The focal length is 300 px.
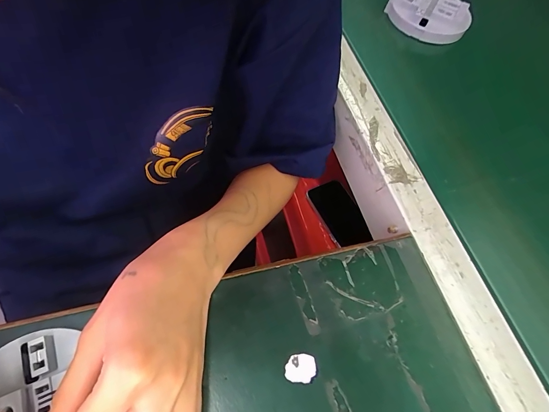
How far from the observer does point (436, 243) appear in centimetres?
26.2

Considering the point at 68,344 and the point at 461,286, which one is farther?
the point at 461,286

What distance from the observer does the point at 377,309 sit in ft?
0.77

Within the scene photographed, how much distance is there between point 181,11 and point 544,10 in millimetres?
667

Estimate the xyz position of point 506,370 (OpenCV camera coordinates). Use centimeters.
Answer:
(16.0, 11.4, 22.5)

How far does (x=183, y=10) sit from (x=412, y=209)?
0.23 meters

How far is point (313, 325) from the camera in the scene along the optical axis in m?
0.22

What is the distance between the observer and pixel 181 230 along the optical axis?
0.20 metres

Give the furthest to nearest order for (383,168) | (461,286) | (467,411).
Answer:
(383,168) > (461,286) > (467,411)

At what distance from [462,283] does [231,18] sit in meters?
0.26

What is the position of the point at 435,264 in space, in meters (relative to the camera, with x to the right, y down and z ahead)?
(0.127, 0.047, 0.253)

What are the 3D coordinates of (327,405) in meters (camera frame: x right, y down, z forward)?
(0.034, 0.130, 0.203)

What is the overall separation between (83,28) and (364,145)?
24.8 centimetres

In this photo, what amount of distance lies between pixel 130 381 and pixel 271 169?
21.9cm

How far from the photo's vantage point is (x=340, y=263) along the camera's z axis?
0.801 feet

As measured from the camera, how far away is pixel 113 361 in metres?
0.14

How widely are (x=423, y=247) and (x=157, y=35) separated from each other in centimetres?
25.1

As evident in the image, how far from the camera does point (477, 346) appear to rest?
23.1 cm

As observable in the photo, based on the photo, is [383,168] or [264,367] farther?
[383,168]

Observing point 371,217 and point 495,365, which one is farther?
point 371,217

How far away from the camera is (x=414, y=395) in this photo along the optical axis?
0.702ft

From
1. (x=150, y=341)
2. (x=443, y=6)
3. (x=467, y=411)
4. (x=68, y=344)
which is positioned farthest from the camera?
(x=443, y=6)

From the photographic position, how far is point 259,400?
0.20m
